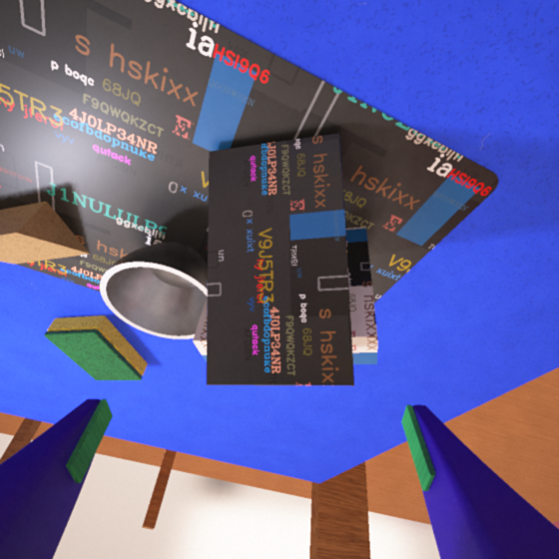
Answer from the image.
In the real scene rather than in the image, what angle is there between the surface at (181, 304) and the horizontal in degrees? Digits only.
62

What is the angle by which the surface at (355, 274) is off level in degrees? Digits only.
90

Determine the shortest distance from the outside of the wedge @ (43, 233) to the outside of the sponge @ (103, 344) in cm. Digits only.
8.7

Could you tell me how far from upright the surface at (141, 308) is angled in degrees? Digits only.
19

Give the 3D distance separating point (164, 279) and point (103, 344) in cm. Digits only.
13.5

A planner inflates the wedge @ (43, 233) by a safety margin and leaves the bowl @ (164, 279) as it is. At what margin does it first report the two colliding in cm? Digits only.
4.7

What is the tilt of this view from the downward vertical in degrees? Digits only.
47

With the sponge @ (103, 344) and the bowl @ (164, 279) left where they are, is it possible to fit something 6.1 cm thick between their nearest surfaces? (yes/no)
Yes.

